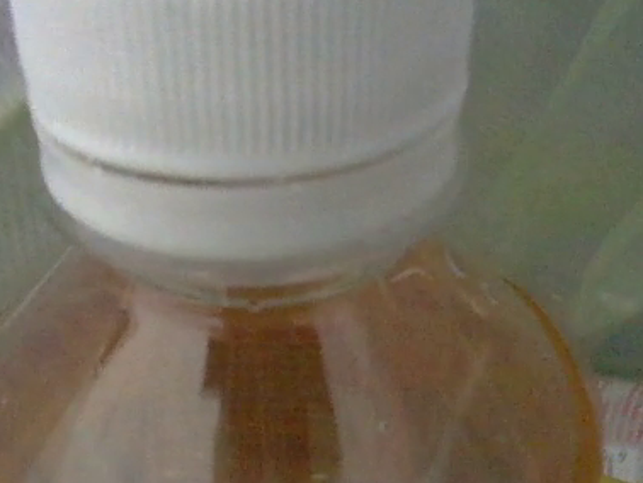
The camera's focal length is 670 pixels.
Depth-wise, the spot at (x=16, y=267) exceeds the spot at (x=562, y=480) by 8 cm.
Depth-wise, the spot at (x=489, y=142) exceeds the orange-brown bottle located at (x=256, y=392) by 13 cm.
The distance from the camera to the spot at (x=494, y=194) exceeds that to the spot at (x=332, y=249) by 15 cm.
Along the camera's viewing axis, the spot at (x=189, y=422) is 6 cm out.
In camera coordinates, the spot at (x=182, y=443) has a depth of 6 cm.
